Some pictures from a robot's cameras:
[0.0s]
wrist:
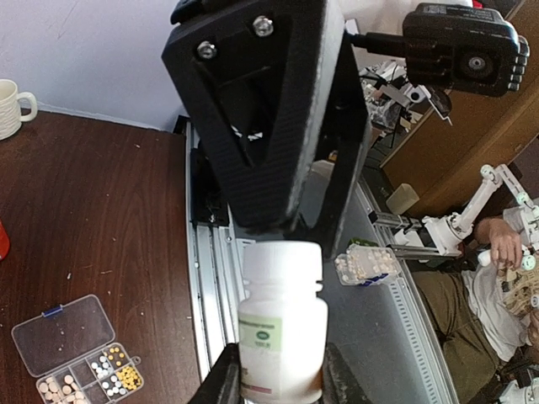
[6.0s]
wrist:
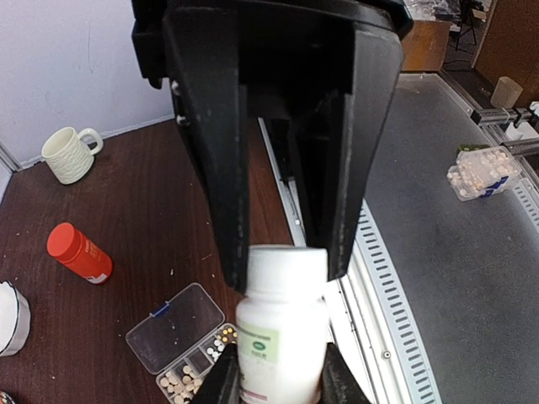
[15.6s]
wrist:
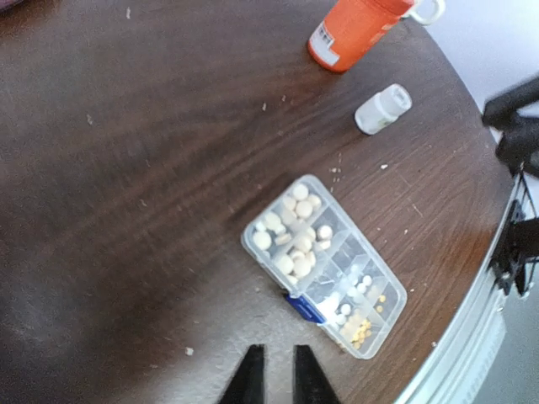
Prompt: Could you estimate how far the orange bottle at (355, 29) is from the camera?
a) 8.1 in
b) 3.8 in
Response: a

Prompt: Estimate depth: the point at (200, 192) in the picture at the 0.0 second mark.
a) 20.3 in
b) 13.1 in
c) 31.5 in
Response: a

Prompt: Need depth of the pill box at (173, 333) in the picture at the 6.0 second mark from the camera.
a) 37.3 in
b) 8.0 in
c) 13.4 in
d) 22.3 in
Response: c

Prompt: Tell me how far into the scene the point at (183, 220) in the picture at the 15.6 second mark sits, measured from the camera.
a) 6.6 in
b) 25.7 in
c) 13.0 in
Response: a

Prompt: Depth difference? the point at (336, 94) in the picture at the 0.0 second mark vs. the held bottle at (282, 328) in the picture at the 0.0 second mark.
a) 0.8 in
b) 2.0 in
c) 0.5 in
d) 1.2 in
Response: b

